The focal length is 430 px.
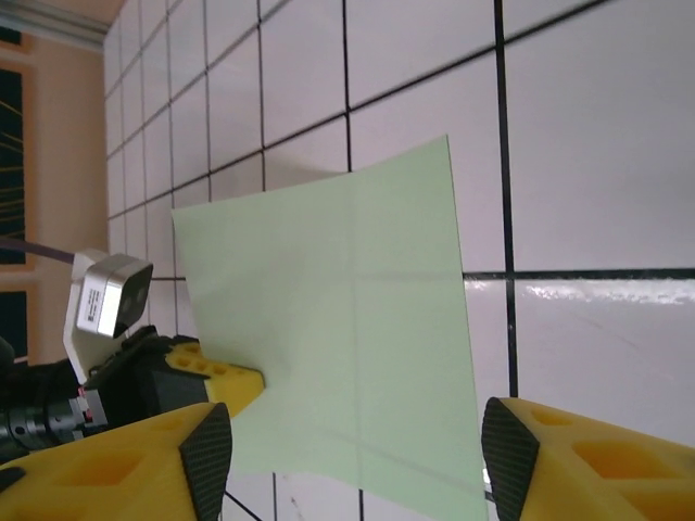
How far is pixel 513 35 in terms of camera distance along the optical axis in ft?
0.590

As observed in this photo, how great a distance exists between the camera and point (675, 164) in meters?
0.139

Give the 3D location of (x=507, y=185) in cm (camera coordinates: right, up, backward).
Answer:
(6.9, 3.4, -18.3)

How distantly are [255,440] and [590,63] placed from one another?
33.3 cm

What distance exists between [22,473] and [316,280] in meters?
0.224

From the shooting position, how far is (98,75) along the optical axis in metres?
0.745

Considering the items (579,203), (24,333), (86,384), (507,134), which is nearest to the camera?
(579,203)

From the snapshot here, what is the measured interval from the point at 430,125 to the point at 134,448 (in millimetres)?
191

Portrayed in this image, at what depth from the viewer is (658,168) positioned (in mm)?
143

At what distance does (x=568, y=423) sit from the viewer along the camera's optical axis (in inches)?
2.96

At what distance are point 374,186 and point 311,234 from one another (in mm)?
63

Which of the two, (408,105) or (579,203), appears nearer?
(579,203)

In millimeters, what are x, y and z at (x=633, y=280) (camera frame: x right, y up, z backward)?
(101, -5, -149)

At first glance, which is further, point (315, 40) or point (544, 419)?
point (315, 40)

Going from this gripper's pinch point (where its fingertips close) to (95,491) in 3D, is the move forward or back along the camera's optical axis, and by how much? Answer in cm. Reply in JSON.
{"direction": "back", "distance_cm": 3.5}

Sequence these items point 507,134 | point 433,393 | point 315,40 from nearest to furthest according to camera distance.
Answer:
point 507,134 → point 433,393 → point 315,40

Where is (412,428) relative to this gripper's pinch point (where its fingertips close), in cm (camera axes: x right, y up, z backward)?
(3.2, -5.2, -13.3)

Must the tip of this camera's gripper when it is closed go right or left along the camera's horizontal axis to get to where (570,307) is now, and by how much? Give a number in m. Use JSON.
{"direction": "right", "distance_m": 0.084}

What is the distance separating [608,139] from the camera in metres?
0.154

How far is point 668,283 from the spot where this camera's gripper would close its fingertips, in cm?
11.9

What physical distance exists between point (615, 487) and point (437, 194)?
16.7 cm

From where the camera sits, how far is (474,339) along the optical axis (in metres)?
0.197

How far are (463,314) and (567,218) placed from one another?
63 mm

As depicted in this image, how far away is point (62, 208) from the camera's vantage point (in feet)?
2.319

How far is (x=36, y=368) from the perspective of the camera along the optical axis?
28.4 cm

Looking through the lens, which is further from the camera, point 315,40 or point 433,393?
point 315,40

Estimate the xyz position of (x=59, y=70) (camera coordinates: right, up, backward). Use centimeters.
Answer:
(-48.4, 32.8, -71.3)
